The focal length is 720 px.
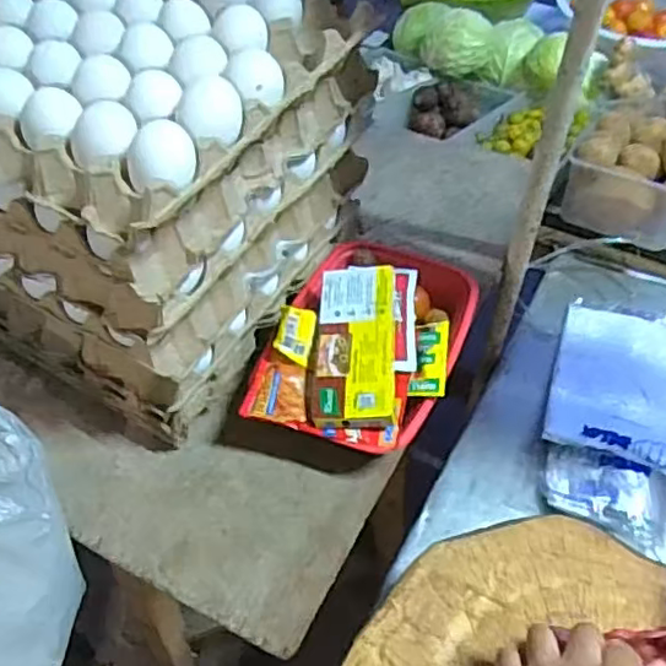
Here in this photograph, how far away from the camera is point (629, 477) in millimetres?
696

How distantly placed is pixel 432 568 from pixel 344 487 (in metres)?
0.098

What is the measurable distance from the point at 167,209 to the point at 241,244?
11.4 centimetres

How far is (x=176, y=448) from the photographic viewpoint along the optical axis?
1.951 feet

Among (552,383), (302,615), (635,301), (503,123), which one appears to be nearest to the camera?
(302,615)

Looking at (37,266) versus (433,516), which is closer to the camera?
(37,266)

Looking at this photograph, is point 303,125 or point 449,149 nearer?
point 303,125

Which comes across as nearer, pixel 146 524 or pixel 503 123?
pixel 146 524

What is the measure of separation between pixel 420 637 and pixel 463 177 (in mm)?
497

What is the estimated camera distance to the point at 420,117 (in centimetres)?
102.9

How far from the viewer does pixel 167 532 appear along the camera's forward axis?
54.3cm

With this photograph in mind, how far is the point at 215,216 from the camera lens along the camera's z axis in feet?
1.639

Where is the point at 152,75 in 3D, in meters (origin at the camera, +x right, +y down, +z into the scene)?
(-0.121, -0.172, 0.479)

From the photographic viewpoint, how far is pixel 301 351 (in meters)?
0.588

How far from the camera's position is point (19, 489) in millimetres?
432

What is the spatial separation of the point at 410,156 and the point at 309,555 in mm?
497

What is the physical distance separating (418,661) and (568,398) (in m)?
0.351

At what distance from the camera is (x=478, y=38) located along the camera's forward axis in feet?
3.516

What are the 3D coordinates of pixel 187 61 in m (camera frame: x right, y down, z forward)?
(-0.099, -0.183, 0.487)

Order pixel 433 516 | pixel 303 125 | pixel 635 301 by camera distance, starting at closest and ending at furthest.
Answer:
pixel 303 125
pixel 433 516
pixel 635 301

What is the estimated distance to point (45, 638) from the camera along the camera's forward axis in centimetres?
48.3

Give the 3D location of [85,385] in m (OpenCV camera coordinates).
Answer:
(-0.213, 0.045, 0.599)

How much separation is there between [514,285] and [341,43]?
0.322 metres
